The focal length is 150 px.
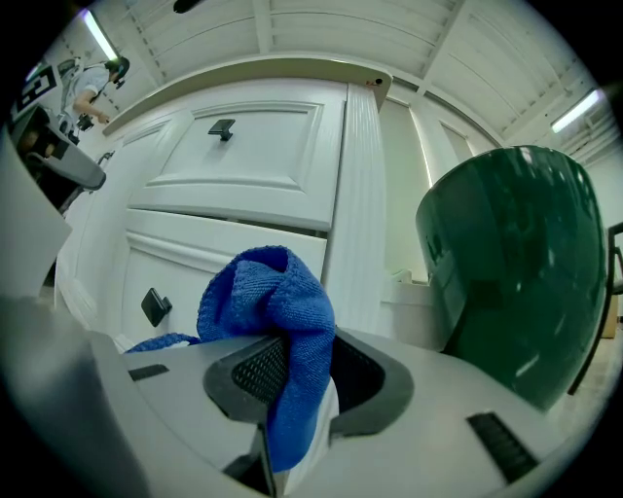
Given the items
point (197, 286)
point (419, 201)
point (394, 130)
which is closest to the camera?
point (197, 286)

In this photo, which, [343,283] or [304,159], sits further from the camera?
[304,159]

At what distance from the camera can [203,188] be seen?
132mm

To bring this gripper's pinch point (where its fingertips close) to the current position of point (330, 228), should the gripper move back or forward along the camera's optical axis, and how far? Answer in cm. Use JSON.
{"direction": "forward", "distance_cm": 2.5}

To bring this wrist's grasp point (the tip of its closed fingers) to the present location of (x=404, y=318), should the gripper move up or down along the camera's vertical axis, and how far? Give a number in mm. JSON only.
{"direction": "down", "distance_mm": 240}

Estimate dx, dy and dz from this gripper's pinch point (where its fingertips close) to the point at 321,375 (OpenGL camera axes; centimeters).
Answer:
(1.4, -2.8, 2.5)

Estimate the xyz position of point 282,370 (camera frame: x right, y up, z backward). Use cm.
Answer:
(-1.9, -7.8, -8.3)

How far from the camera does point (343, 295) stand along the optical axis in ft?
0.395

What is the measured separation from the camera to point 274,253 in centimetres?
9.3

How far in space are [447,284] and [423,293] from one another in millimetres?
151

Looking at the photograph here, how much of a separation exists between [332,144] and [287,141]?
0.054 m

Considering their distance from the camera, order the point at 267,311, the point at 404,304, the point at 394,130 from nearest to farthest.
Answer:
the point at 267,311
the point at 404,304
the point at 394,130

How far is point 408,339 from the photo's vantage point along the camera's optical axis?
562 millimetres

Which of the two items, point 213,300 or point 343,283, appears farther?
point 343,283

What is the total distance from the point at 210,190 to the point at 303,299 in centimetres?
14.7

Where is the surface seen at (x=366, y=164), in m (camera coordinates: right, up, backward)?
(0.062, 0.100, -0.144)

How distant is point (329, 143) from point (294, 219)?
0.107m

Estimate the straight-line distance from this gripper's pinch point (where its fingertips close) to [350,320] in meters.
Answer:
0.042

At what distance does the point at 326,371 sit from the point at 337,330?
0.030 metres

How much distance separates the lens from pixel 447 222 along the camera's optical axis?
1.104ft

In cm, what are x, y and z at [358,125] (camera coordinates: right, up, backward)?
(6.4, 17.4, -15.6)

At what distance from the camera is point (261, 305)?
8.3cm

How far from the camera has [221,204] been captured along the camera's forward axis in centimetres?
13.0

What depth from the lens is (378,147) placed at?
0.493 feet

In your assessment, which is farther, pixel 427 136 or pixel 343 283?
pixel 427 136

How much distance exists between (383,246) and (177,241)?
0.204 metres

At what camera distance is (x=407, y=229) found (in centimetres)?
88.0
